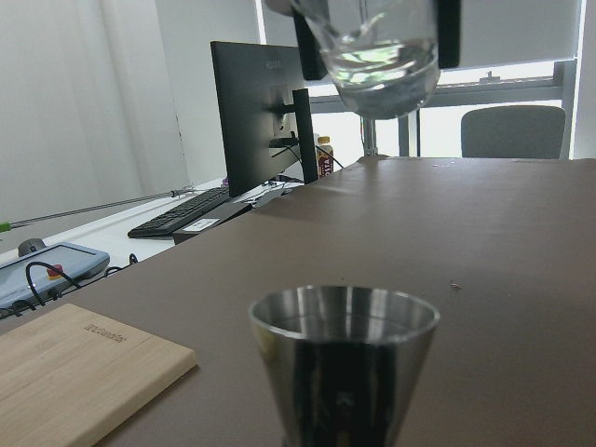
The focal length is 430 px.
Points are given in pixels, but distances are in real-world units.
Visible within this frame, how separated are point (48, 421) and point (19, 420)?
2.8 cm

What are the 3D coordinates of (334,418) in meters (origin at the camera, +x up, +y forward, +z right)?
(-0.041, 0.093, 0.008)

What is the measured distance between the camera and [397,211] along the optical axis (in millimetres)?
830

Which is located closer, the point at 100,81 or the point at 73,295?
the point at 73,295

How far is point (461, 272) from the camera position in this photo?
0.565m

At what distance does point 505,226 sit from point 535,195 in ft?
0.642

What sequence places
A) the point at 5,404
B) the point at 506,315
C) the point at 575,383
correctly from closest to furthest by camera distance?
the point at 575,383 < the point at 5,404 < the point at 506,315

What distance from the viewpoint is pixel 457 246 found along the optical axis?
648 mm

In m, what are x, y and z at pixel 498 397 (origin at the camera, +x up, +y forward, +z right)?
(-0.139, 0.352, 0.163)

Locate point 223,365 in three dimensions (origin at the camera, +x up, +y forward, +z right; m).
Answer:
(-0.139, 0.432, -0.074)

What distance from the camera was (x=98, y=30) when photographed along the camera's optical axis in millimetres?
2326

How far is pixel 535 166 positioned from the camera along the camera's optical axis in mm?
1045

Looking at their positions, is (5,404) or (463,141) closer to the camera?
(5,404)

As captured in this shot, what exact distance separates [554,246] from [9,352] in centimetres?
69.7

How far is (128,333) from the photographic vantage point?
18.82 inches

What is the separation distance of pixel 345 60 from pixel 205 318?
1.398 ft

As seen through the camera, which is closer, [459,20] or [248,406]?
[459,20]

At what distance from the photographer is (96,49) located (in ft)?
7.682

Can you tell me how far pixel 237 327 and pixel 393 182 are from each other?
66.6 centimetres

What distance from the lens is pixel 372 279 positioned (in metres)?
0.573

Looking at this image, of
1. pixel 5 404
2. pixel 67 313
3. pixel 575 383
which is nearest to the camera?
pixel 575 383

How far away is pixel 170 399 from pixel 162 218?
0.931 metres

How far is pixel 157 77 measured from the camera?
2307mm
